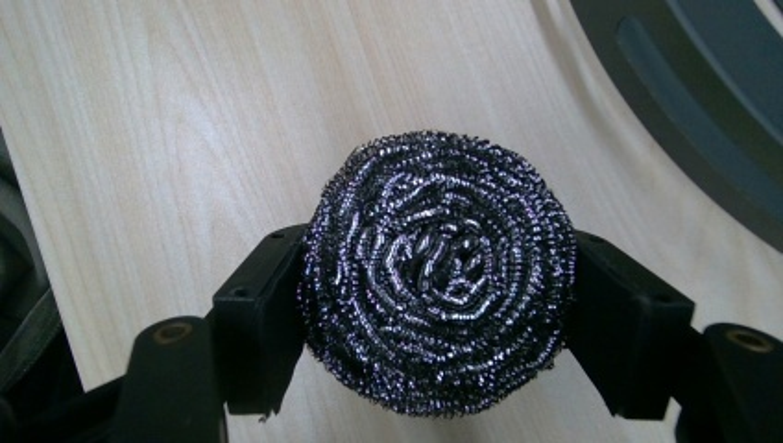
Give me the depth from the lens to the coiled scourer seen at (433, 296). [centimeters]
Approximately 8.0 centimeters.

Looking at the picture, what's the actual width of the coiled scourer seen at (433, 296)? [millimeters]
Approximately 56 millimeters.

